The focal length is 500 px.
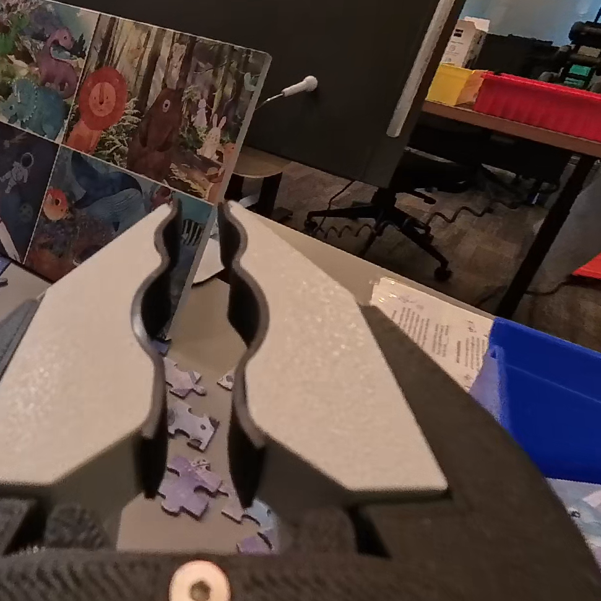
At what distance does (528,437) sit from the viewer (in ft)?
1.12

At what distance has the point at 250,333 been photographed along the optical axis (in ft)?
0.34

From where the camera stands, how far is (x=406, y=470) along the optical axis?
0.237ft

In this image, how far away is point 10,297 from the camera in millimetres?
358

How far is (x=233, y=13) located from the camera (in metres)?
0.36

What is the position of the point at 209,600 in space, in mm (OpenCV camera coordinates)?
(-10, 31, 55)

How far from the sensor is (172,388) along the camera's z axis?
1.093ft

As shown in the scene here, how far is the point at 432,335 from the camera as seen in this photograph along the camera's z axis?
1.621ft

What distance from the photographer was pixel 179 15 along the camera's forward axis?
1.218 feet

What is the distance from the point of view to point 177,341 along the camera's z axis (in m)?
0.38

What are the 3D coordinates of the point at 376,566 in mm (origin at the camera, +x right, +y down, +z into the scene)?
(7, 27, 58)
